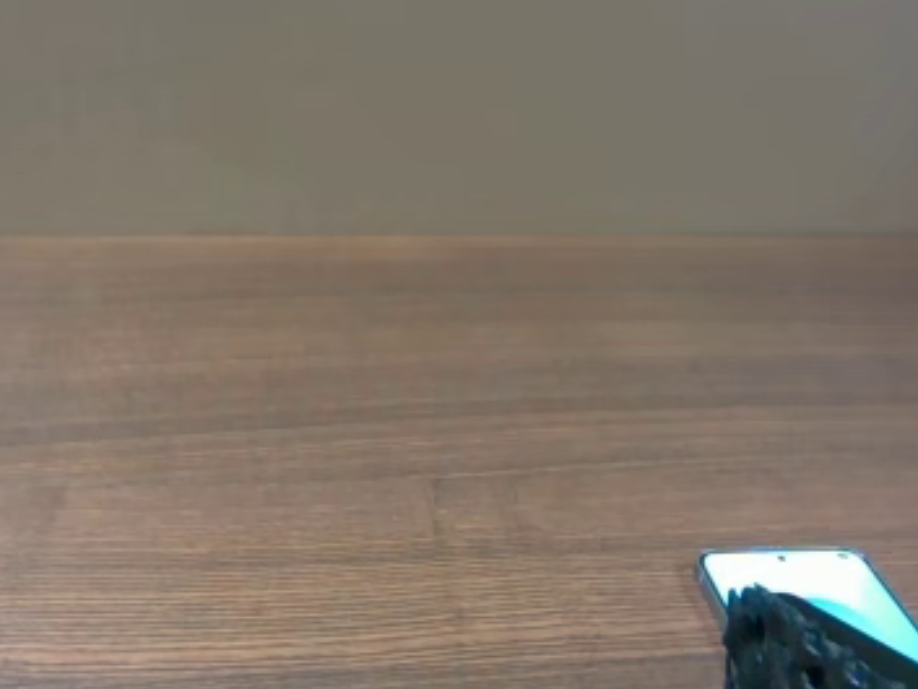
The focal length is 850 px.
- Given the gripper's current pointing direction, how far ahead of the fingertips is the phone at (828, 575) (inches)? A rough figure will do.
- 7in
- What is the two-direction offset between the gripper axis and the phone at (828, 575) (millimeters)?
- Right by 189mm, down by 162mm
